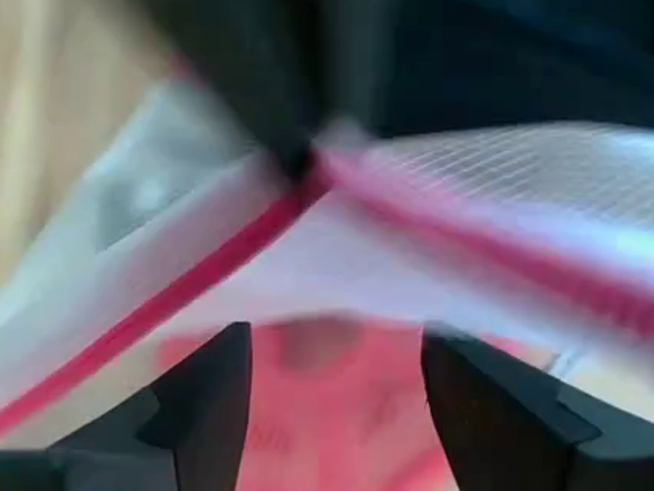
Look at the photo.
<question>Could you work out the distance between the spot at (325, 114) and the spot at (134, 212)?
1. 18.5 cm 2. 26.9 cm 3. 56.5 cm 4. 38.9 cm</question>
<answer>1. 18.5 cm</answer>
<question>distance from camera to the spot at (17, 28)?
1. 19.8 cm 2. 29.5 cm 3. 13.3 cm 4. 8.9 cm</question>
<answer>2. 29.5 cm</answer>
<question>ok so the spot at (236, 448) and the spot at (134, 212), which one is further away from the camera in this shot
1. the spot at (134, 212) 2. the spot at (236, 448)</question>
<answer>1. the spot at (134, 212)</answer>
<question>Tell me the distance between the camera and the spot at (364, 25).
1. 15.1 cm 2. 6.9 cm 3. 32.7 cm</question>
<answer>2. 6.9 cm</answer>
<question>Which of the spot at (325, 114) and the spot at (190, 177) is the camera farther from?
1. the spot at (190, 177) 2. the spot at (325, 114)</question>
<answer>1. the spot at (190, 177)</answer>
<question>Is the spot at (427, 417) less than 11 cm from the camera?
1. Yes 2. No</question>
<answer>2. No</answer>
